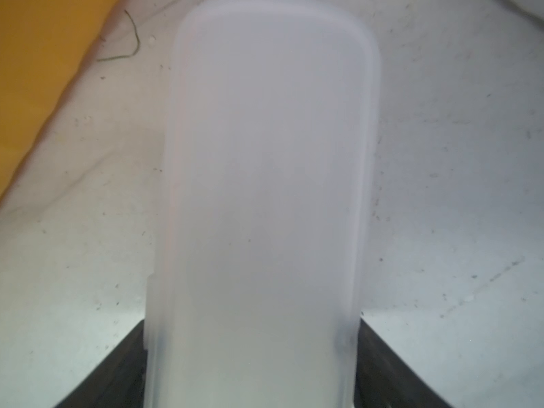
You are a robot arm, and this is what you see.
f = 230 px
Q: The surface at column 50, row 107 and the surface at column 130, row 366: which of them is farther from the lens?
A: the surface at column 50, row 107
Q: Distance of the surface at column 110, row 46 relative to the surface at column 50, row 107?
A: 0.043 metres
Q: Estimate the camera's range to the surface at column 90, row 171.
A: 0.113 metres
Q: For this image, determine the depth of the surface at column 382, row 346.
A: 0.081 metres
